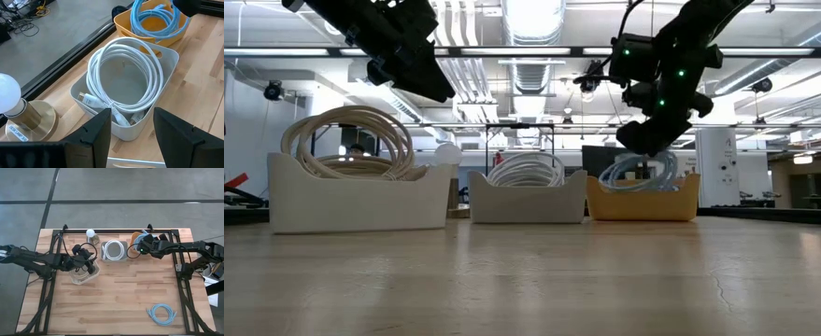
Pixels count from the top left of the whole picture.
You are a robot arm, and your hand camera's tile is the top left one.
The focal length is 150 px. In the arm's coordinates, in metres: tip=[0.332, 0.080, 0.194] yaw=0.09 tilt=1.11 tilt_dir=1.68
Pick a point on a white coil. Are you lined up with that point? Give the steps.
White coil: at (124, 71)
Where the gripper would land if lowered vertically: (131, 164)
Error right in the picture ≈ -0.005 m
Error up in the picture ≈ 0.237 m
Picture right, in the arm's axes = (cos(yaw), sin(yaw)) = (cos(0.09), sin(0.09)) = (0.996, 0.090)
Picture up, in the arm's axes = (-sin(yaw), cos(yaw)) = (-0.090, 0.996)
Move = error right * picture right + error up * picture up = -0.005 * (0.996, 0.090) + 0.237 * (-0.090, 0.996) = (-0.026, 0.236) m
New position = tip + move = (0.332, 0.080) + (-0.026, 0.236) = (0.306, 0.316) m
Length of the move = sqrt((-0.026)^2 + 0.236^2) = 0.237 m
Lined up (within 0.02 m)? 0.237 >= 0.02, so no
